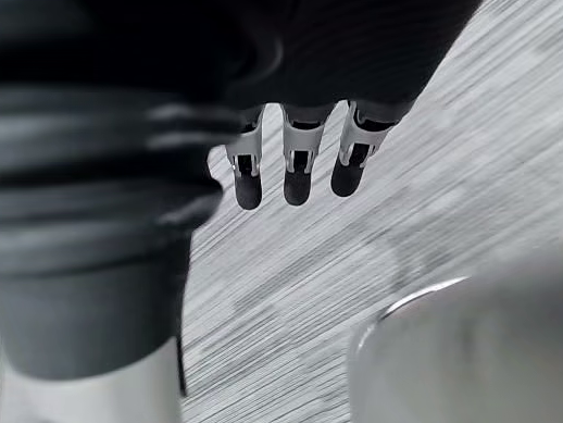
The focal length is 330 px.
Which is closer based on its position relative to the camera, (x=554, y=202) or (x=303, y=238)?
(x=554, y=202)

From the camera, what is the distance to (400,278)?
53.8 cm

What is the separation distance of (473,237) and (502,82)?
0.798 ft

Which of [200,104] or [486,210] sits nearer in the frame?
[200,104]

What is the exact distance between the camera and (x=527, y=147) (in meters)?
0.49

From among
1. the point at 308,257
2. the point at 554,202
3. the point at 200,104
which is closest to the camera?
the point at 200,104

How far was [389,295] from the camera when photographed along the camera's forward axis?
1.774ft

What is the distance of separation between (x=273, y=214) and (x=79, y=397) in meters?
0.61

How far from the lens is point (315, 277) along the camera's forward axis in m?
0.61

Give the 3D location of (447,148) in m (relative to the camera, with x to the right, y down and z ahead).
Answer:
(0.264, -0.100, 0.540)

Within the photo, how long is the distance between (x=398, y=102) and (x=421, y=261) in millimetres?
500

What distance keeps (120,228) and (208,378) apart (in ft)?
2.42

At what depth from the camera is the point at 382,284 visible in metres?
0.55

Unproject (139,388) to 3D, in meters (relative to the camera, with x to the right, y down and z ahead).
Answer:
(-0.030, 0.037, 0.066)

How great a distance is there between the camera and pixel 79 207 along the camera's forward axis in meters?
0.05

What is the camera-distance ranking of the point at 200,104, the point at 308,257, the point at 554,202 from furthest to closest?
the point at 308,257, the point at 554,202, the point at 200,104

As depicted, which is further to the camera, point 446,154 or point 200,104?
point 446,154

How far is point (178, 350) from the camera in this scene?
9.0 centimetres

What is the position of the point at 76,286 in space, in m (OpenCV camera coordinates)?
(-0.034, 0.012, 0.052)

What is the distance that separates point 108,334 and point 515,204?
1.848ft

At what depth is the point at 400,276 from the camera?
53.8 cm

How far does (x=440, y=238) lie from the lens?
521 mm

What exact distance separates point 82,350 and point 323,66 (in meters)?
0.07
